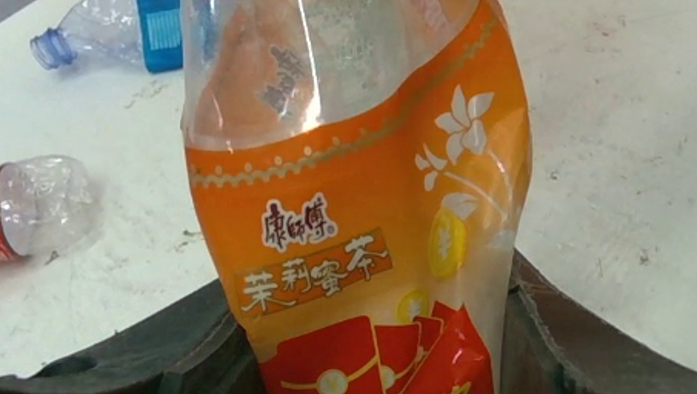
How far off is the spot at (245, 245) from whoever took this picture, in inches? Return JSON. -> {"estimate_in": 4}
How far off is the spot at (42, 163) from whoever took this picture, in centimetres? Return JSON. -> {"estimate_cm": 47}
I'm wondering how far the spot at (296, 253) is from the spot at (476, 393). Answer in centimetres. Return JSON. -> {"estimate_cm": 4}
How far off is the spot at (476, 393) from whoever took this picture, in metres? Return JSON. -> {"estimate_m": 0.10}
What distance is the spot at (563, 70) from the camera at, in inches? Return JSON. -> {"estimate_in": 19}
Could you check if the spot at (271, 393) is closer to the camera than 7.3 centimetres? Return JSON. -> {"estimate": false}
